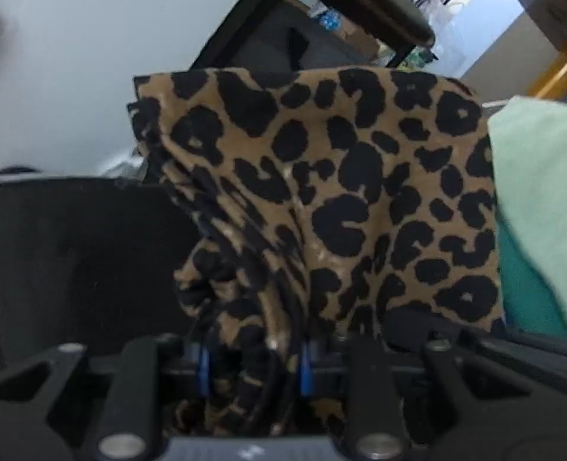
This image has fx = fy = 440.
Check which of the leopard-print garment near (333, 200) and the spot at (72, 16) is farther from the camera.
The spot at (72, 16)
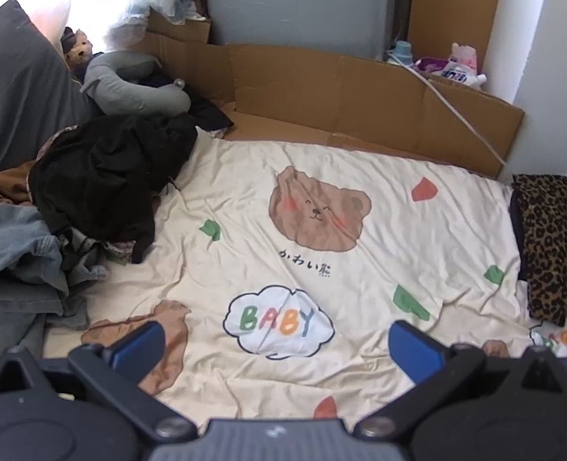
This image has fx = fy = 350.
Check which of the spot at (91, 284) and the spot at (425, 68) is farther from the camera.
The spot at (425, 68)
